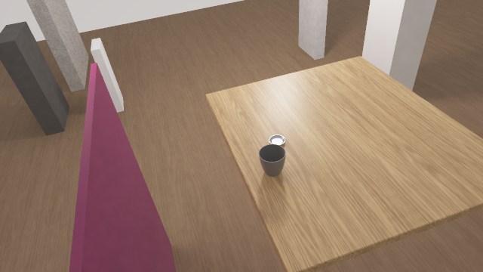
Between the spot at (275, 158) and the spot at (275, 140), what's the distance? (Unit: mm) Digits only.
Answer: 112
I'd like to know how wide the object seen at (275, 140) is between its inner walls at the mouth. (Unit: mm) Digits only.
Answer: 50
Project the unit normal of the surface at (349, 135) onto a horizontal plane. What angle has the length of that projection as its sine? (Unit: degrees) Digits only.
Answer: 0
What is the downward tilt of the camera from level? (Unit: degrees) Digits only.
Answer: 39
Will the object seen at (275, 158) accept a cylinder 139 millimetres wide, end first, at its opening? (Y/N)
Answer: N
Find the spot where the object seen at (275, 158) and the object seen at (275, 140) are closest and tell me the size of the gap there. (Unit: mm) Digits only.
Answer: 76
